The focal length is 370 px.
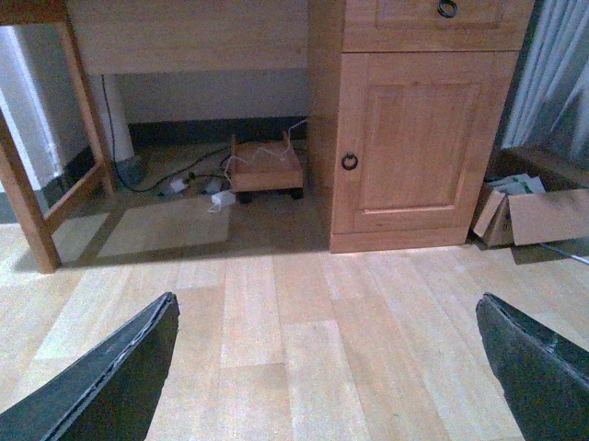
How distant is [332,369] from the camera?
2.369ft

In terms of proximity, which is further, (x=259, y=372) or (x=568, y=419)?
(x=259, y=372)

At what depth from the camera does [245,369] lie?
2.370ft

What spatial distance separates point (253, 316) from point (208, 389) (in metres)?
0.202

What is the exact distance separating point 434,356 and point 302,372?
0.275 meters

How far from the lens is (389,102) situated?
2.781 ft

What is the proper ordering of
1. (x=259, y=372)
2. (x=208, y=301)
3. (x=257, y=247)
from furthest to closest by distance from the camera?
1. (x=257, y=247)
2. (x=208, y=301)
3. (x=259, y=372)

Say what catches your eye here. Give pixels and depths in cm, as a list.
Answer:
- wooden floor (268, 368): 72.4 cm

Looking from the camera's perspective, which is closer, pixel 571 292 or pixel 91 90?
pixel 571 292

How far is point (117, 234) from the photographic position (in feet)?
3.775

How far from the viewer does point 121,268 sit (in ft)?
3.300

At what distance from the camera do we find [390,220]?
1.008m

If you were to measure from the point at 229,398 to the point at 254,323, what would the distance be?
0.189 meters

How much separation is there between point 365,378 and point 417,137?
57.2 centimetres

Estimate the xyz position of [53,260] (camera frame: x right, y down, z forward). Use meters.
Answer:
(-0.660, 0.098, 0.995)

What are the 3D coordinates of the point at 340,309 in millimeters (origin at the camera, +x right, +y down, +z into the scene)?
(110, 201, 871)

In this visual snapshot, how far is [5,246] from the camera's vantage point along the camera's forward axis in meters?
1.095

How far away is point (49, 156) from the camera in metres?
1.164
